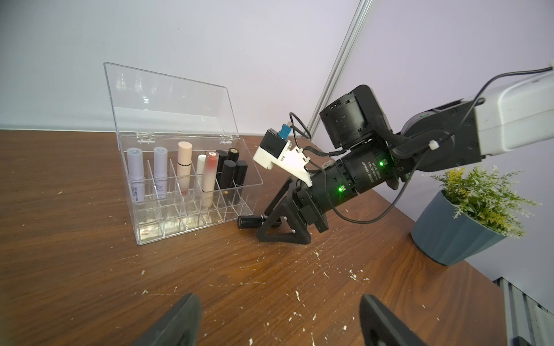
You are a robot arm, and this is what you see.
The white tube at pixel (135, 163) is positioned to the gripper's left.
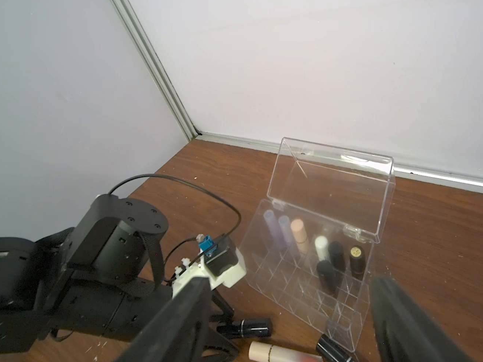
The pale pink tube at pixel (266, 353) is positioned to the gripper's left.
